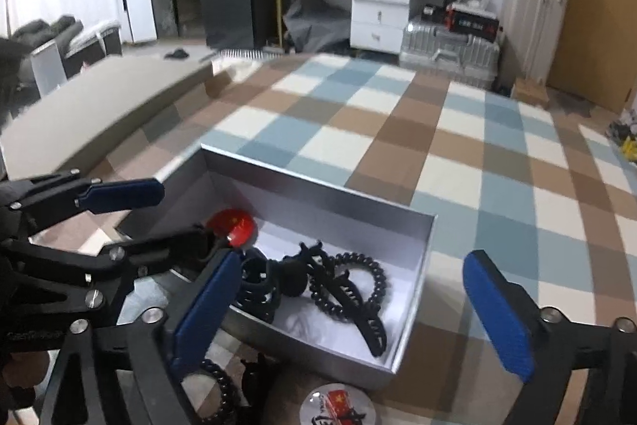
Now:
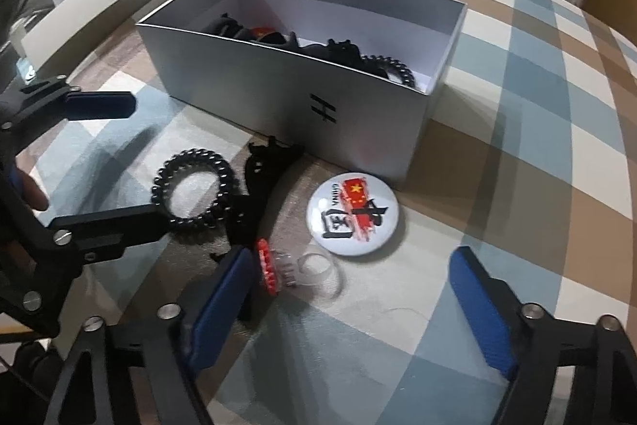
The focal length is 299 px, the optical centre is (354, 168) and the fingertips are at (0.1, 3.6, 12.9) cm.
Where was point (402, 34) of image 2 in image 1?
[375, 235]
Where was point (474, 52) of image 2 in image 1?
[446, 223]
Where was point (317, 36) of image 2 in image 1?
[289, 233]
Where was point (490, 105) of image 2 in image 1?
[459, 289]
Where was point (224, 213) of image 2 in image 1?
[230, 415]
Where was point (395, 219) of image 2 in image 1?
[373, 421]
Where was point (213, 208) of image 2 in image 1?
[219, 412]
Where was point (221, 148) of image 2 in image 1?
[214, 353]
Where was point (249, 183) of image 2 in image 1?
[246, 394]
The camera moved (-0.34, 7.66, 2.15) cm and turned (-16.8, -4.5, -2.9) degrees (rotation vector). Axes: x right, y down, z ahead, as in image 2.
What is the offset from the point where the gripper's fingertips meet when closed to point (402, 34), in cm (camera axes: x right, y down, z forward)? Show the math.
Same point in image 1: (375, 235)
Lens distortion: too large to triangulate
Estimated depth ≈ 18.1 cm
Right of the camera ≈ 3.2 cm
Down from the camera ≈ -8.9 cm
Offset = (right, down, depth) − fingertips = (3.2, -8.9, 18.1) − (0.1, 3.6, 12.9) = (3.1, -12.5, 5.2) cm
Would the fingertips close on that exact spot? no
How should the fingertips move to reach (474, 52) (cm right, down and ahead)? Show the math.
Same point in image 1: (446, 223)
Lens distortion: too large to triangulate
Estimated depth ≈ 22.4 cm
Right of the camera ≈ 10.2 cm
Down from the camera ≈ -9.8 cm
Offset = (right, down, depth) − fingertips = (10.2, -9.8, 22.4) − (0.1, 3.6, 12.9) = (10.1, -13.4, 9.5) cm
Would the fingertips close on that exact spot? no
